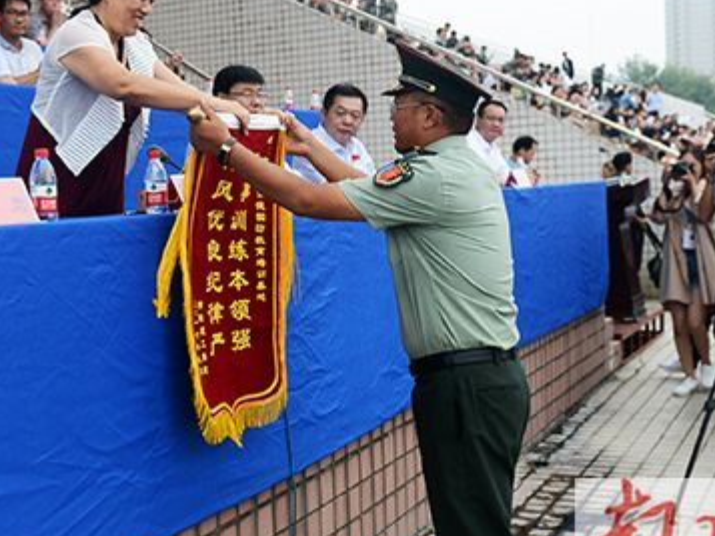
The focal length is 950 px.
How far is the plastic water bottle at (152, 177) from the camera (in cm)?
279.7
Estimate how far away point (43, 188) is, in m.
2.58
